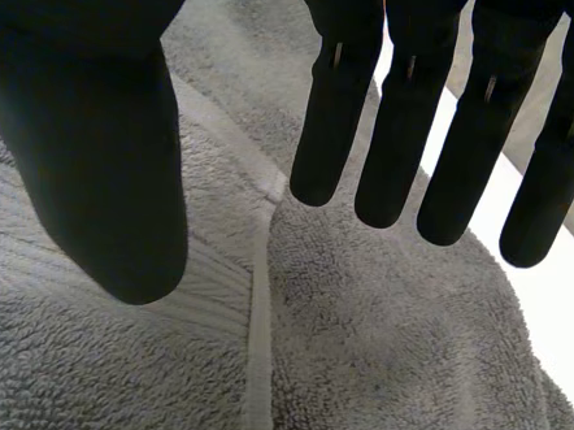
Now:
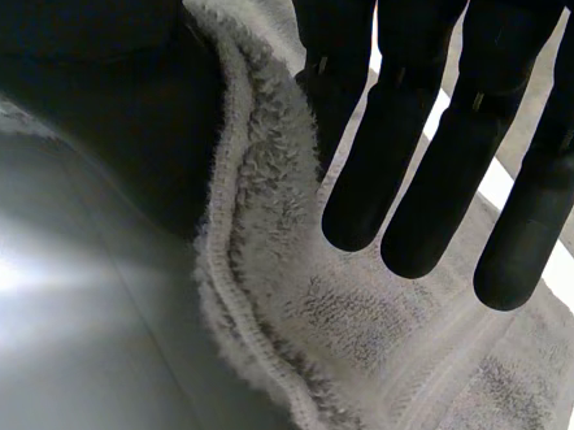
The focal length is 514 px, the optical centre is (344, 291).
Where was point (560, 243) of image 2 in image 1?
out of view
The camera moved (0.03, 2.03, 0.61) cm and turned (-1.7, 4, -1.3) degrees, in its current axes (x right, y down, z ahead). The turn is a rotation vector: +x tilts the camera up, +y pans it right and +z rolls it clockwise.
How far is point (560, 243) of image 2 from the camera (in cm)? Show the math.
Same point in image 1: out of view, so can't triangulate
Depth by eye ≈ 58.9 cm
